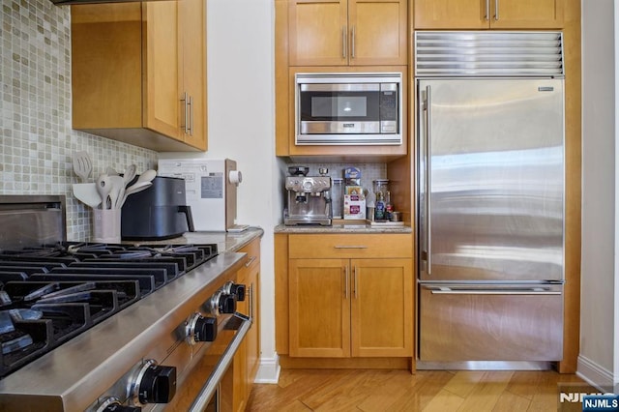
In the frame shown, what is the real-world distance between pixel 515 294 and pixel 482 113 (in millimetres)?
1080

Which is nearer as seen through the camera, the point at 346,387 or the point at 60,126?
the point at 60,126

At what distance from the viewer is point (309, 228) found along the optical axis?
1.86 metres

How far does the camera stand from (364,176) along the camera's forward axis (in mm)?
2410

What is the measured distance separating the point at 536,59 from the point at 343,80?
3.80 feet

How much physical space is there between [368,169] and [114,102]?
1726 millimetres

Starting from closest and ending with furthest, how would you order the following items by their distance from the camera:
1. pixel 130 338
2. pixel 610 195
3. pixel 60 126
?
pixel 130 338, pixel 60 126, pixel 610 195

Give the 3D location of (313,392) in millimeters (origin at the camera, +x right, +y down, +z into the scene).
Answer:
(24, 1033, 1713)

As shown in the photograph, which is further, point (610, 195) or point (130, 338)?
point (610, 195)

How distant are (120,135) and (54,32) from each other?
402 mm

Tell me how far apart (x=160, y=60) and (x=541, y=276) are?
7.53 feet

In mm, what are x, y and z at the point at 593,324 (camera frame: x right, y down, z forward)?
(1623, 678, 1766)

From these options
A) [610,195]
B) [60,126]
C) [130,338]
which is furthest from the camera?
[610,195]

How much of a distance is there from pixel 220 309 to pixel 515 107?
77.1 inches

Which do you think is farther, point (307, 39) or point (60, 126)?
point (307, 39)

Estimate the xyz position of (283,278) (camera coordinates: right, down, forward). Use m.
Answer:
(-0.15, 0.43, 1.85)

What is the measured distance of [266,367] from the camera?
1.80m

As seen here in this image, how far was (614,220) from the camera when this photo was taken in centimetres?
166

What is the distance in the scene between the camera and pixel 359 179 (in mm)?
2381

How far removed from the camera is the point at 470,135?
181cm

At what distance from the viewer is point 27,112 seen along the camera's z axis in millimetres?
991

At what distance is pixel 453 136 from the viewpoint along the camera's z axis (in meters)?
1.81

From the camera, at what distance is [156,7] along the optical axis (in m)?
1.21
